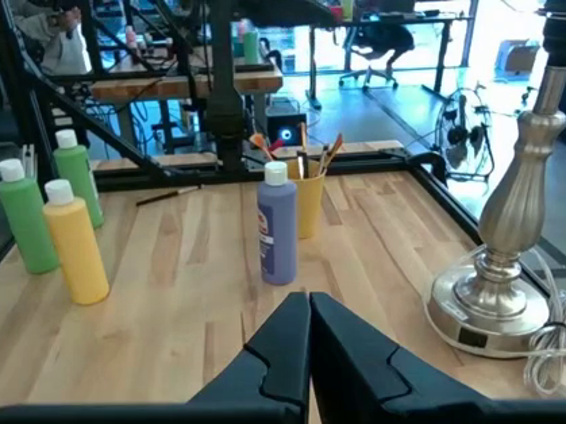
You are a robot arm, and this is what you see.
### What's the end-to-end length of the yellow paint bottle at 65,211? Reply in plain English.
The actual length of the yellow paint bottle at 65,211 is close to 164mm.

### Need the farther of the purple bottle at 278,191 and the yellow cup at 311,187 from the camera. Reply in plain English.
Of the two, the purple bottle at 278,191 and the yellow cup at 311,187, the farther is the yellow cup.

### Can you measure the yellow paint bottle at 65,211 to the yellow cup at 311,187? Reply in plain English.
From the yellow paint bottle at 65,211 to the yellow cup at 311,187 it is 328mm.

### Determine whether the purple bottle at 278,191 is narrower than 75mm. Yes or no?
Yes

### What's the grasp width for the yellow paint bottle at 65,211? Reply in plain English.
The true width of the yellow paint bottle at 65,211 is 44mm.

